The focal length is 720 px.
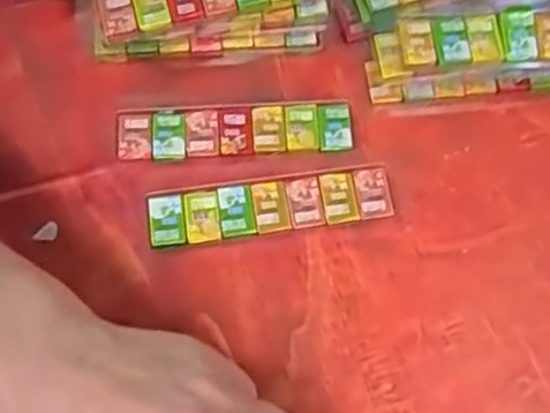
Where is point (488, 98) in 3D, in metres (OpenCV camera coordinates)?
(0.114, -0.057, 0.386)

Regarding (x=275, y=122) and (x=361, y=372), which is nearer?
(x=361, y=372)

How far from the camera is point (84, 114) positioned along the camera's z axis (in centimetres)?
37.7

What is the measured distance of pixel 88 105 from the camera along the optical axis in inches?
14.90

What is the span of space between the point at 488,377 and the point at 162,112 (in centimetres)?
20.7

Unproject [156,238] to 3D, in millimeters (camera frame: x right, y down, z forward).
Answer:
(-57, 15, 350)

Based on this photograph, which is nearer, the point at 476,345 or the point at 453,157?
the point at 476,345

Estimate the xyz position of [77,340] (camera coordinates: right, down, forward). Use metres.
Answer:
(-0.072, 0.049, 0.263)

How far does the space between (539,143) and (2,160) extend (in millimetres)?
280

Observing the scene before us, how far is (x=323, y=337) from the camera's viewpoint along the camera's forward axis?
34.3 centimetres

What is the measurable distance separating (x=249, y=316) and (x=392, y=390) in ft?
0.24

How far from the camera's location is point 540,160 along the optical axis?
1.245ft

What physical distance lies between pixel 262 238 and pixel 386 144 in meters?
0.08

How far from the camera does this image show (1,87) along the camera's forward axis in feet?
1.27

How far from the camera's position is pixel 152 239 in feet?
1.15

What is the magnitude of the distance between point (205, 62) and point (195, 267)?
0.385ft

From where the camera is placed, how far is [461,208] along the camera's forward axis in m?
0.37

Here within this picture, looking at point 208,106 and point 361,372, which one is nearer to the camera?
point 361,372

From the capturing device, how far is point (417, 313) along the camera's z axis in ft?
1.14

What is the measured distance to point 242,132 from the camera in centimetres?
37.2

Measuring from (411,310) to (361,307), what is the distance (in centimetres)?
2.4
